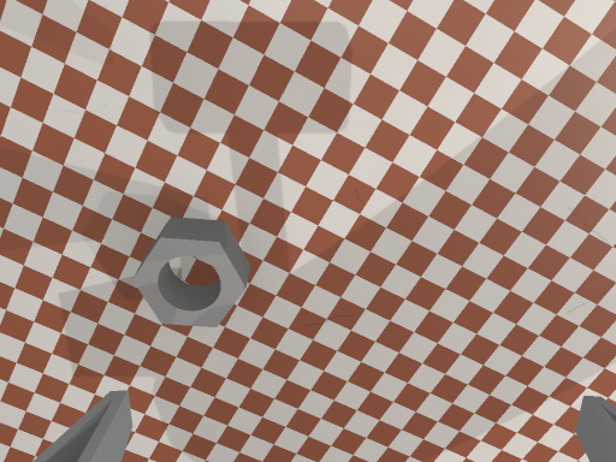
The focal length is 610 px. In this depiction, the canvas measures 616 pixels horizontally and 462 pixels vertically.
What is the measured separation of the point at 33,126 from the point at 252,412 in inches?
5.22

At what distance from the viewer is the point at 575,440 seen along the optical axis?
0.816 feet

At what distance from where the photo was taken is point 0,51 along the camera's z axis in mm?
185

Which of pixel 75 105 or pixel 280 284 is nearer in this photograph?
pixel 75 105

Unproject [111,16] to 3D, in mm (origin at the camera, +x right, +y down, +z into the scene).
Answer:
(-58, -64, 181)

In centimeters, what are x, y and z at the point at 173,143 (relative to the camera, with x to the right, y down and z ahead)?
(-4.3, -2.8, 19.7)

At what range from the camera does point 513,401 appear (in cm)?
24.0

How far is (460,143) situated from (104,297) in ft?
0.45

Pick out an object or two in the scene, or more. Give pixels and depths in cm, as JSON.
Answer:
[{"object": "nut", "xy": [187, 296], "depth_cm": 21.0}]

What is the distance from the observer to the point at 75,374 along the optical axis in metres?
0.23

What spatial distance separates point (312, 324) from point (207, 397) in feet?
0.17

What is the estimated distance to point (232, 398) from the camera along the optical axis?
0.24m

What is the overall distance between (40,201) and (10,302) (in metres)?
0.04

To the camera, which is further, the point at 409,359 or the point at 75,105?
the point at 409,359

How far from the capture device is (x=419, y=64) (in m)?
0.19

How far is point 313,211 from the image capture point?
0.678ft

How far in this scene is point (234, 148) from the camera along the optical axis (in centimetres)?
19.7
